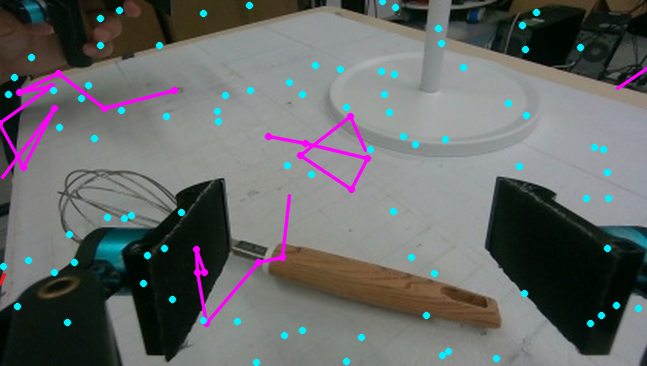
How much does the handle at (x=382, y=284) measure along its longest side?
4.7 inches.
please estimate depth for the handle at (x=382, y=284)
6.5 inches.
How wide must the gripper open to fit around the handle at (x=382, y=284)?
0.7 inches.
